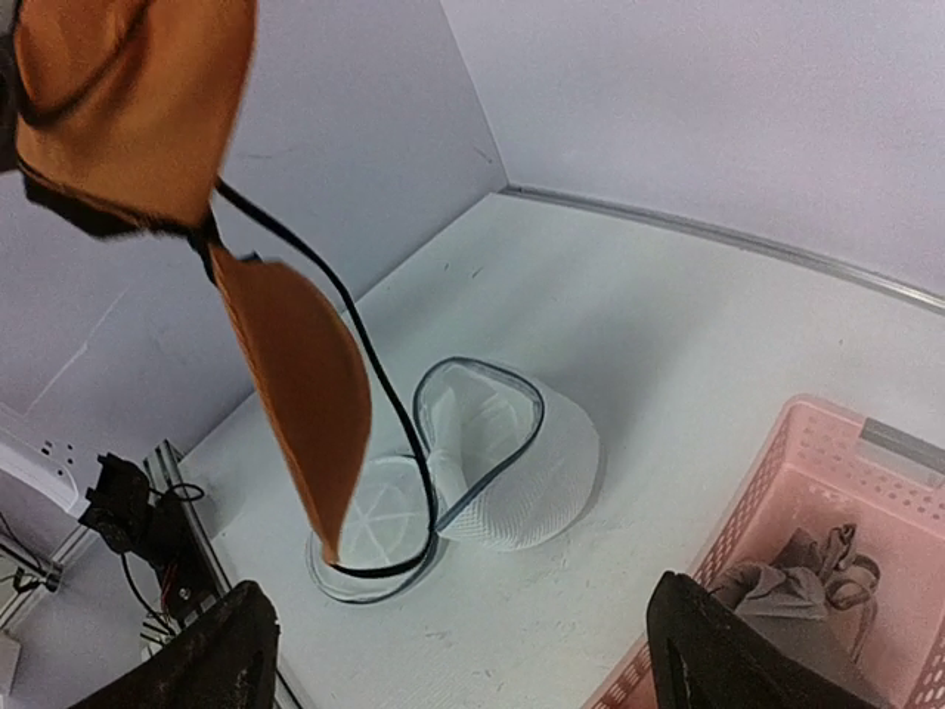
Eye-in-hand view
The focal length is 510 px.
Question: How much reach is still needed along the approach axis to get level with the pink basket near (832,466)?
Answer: 19.1 cm

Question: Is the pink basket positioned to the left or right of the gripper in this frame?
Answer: right

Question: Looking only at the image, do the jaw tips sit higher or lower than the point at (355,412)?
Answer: lower

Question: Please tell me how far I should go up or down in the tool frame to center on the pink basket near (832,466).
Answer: down: 13.4 cm

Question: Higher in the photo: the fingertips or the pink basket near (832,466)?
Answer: the pink basket near (832,466)

